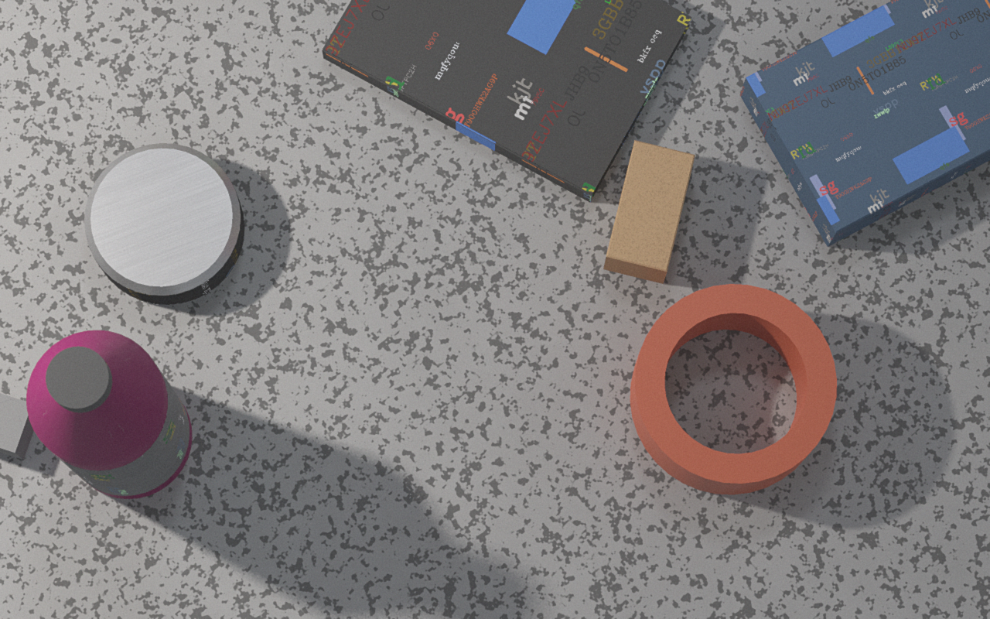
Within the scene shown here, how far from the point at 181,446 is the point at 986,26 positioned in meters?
0.496

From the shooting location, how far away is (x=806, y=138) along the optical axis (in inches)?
57.46

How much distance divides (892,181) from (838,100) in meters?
0.053

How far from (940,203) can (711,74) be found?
0.481 ft

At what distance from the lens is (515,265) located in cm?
148.3

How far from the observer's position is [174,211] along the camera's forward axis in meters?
1.452

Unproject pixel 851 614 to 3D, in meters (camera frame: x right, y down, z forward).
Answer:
(0.193, 0.165, 1.447)

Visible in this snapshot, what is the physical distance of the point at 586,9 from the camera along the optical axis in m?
1.494

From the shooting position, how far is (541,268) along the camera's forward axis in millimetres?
1483

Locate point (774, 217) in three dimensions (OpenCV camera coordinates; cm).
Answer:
(15.6, -5.1, 148.9)

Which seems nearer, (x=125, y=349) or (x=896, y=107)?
(x=125, y=349)

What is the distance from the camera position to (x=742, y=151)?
1496 mm

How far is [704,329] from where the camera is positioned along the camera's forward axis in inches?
57.59

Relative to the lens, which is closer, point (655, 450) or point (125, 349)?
point (125, 349)

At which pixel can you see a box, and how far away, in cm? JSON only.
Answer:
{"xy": [649, 212], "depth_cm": 145.4}

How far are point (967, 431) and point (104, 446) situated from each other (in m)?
0.476

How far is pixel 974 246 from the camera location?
4.877ft
